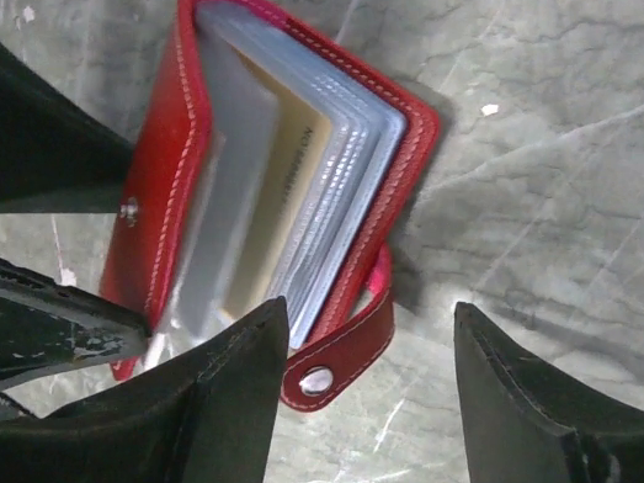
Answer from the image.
What's the z-distance of the surface at 398,157 from the camera? Give it in cm. Digits only. 14.3
distance from camera to the surface at 426,139? Give it in cm. Digits only. 14.3
Find the distance between the surface at 464,357 and the camera. Give it in cm. Digits only. 11.8
How much depth separates the surface at 161,297 from the surface at 33,133? Give it in cm. Digits only. 4.4
the surface at 47,387 vs the surface at 246,376, which is further away surface at 47,387
If I drew a straight line from the surface at 426,139 to the surface at 246,376, how long would it be? Give it in cm. Digits only. 7.8
